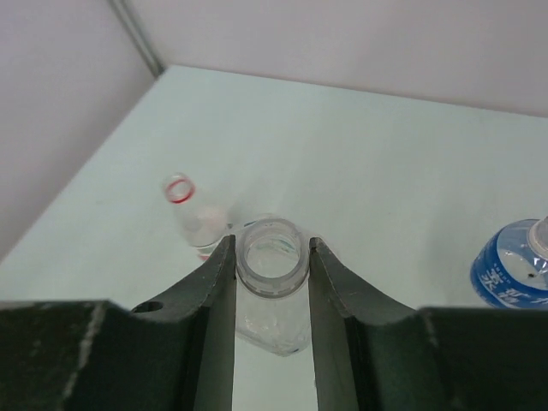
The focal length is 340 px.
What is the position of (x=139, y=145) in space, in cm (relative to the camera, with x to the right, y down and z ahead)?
(-27.5, -12.4, 66.6)

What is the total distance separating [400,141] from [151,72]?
0.626m

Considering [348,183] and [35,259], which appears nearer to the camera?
[348,183]

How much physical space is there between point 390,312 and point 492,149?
1.697ft

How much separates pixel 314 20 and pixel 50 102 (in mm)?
517

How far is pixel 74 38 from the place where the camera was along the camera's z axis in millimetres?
643

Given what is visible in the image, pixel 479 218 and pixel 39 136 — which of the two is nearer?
pixel 479 218

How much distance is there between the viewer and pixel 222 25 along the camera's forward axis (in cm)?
63.4

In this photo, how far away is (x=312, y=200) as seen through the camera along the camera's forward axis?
1.659ft

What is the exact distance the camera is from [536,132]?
484mm

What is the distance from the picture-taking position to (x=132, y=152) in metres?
0.657

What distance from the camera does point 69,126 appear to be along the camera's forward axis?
68.3cm

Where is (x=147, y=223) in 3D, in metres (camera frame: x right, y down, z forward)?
(-0.216, 0.026, 0.555)

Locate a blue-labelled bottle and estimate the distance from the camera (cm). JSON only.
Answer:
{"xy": [511, 267], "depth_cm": 24.7}

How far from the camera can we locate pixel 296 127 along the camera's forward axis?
0.593 m

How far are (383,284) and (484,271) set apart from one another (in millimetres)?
151

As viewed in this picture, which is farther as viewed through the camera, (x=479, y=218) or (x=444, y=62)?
(x=444, y=62)

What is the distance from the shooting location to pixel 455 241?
0.427m
